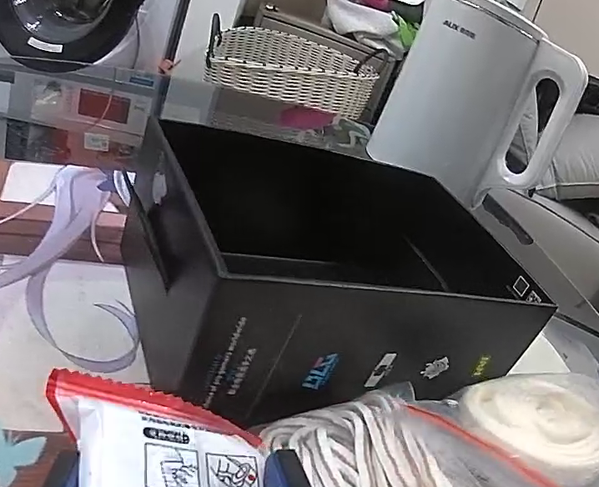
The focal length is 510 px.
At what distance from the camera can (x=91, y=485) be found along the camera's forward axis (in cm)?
9.2

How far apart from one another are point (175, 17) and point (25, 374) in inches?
51.19

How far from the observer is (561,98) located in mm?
470

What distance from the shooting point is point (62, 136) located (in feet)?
1.185

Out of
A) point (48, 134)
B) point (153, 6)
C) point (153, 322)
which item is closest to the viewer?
point (153, 322)

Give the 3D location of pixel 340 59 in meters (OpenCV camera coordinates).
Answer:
(0.140, -0.537, 1.440)

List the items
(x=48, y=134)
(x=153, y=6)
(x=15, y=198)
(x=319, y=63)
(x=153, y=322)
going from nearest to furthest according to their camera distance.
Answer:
(x=153, y=322)
(x=15, y=198)
(x=48, y=134)
(x=153, y=6)
(x=319, y=63)

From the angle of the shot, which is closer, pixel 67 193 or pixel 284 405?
pixel 284 405

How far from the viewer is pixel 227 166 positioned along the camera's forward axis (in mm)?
251

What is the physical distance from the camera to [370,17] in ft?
4.823

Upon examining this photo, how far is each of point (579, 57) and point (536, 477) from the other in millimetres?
2206

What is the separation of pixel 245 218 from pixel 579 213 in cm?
147.4

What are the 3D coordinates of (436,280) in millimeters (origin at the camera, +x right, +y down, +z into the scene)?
(81, 19, 295)

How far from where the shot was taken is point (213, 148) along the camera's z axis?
24.3 cm

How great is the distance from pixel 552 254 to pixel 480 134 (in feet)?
3.403

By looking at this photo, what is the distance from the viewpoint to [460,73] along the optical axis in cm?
48.9

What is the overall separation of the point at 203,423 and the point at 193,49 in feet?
4.449

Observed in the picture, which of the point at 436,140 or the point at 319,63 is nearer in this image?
the point at 436,140

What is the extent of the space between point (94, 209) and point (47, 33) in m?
1.188

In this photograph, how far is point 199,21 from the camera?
1291mm

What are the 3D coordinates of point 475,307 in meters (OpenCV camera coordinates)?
(0.071, 0.023, 0.197)

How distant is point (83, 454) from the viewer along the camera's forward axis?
9.7 centimetres
